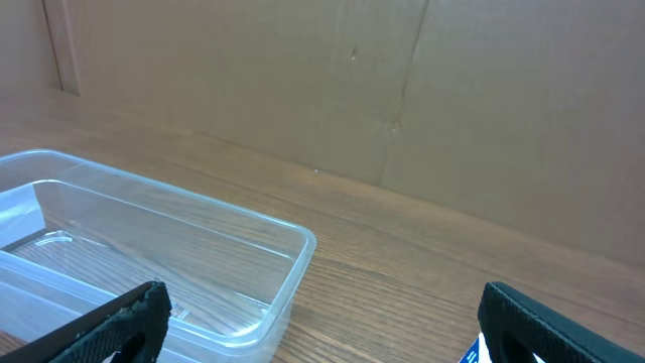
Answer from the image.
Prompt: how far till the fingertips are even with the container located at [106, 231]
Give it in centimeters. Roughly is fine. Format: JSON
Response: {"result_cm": 24}

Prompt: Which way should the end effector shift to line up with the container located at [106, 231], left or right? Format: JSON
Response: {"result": "left"}

